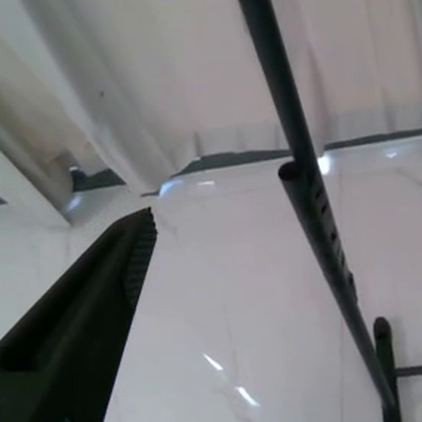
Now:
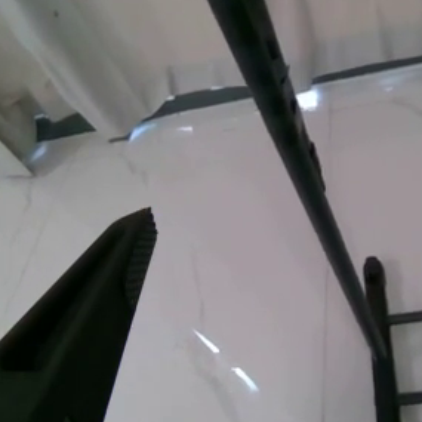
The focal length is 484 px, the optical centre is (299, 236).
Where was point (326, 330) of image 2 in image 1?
[342, 380]
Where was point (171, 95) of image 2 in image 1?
[197, 156]
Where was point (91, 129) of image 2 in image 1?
[122, 183]
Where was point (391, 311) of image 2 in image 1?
[397, 365]
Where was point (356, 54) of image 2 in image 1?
[362, 125]
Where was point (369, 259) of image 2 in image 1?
[378, 319]
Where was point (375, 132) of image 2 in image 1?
[380, 198]
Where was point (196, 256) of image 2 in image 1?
[226, 309]
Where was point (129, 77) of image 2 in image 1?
[160, 141]
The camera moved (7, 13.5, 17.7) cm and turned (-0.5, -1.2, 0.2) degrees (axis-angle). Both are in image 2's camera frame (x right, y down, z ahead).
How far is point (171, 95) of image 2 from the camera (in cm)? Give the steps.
Match in image 1: (197, 156)
Lens distortion: small
Corrected for the turn = (197, 156) rotated by (0.5, 1.2, -0.2) degrees = (207, 152)
Shift in y = 152 − 95 = 57 px
Pixels from centre = 152 − 236 = -84 px
Depth = (focal length × move down − pixels from centre × move ahead) ÷ shift = (484 × 13.5 − (-84) × 17.7) ÷ 57 = (6534 − (-1486.8)) ÷ 57 = 8020.8 ÷ 57 = 140.7 cm
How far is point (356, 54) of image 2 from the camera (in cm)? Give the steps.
Match in image 1: (362, 125)
Lens distortion: small
Corrected for the turn = (362, 125) rotated by (0.5, 1.2, -0.2) degrees = (372, 120)
Shift in y = 120 − 54 = 66 px
Pixels from centre = 120 − 236 = -116 px
Depth = (focal length × move down − pixels from centre × move ahead) ÷ shift = (484 × 13.5 − (-116) × 17.7) ÷ 66 = (6534 − (-2053.2)) ÷ 66 = 8587.2 ÷ 66 = 130.1 cm
